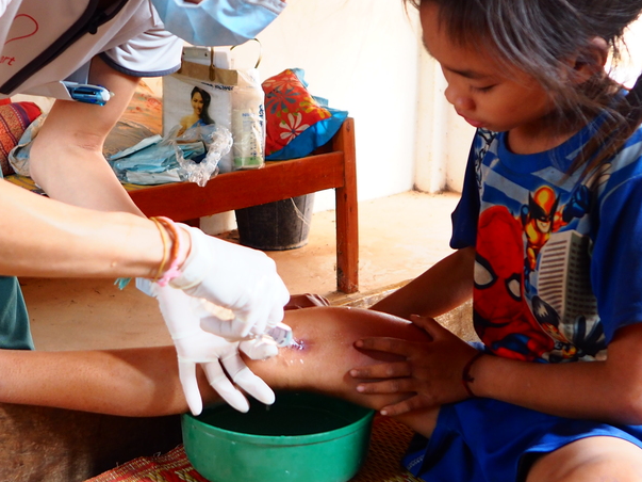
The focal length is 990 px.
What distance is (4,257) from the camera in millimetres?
979

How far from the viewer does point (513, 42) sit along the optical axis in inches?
47.5

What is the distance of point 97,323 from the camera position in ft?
10.1

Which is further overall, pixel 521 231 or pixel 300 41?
pixel 300 41

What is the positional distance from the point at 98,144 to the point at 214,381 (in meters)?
0.46

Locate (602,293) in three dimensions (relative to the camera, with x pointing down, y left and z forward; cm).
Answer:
(6, -33, 125)

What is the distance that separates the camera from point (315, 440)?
1.37 metres

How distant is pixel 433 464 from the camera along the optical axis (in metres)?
1.44

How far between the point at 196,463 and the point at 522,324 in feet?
1.65

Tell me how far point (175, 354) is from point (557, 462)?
558mm

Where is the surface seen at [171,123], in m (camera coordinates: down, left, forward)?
(-0.38, 0.49, 3.19)

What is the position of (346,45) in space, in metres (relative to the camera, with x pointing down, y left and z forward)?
(-0.87, -0.10, 4.48)

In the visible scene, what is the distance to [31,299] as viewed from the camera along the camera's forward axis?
10.8ft

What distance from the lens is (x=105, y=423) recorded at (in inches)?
58.5

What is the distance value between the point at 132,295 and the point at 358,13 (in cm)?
182

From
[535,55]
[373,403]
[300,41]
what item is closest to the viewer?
[535,55]

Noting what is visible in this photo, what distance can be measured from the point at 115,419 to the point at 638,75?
0.87m

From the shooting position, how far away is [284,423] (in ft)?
5.26

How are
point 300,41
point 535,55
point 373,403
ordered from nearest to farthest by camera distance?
point 535,55
point 373,403
point 300,41

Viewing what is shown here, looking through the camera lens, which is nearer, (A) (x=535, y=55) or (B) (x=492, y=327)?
(A) (x=535, y=55)

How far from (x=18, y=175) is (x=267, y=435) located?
1.72 m

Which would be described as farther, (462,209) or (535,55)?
(462,209)

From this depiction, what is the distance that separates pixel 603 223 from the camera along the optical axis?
49.3 inches
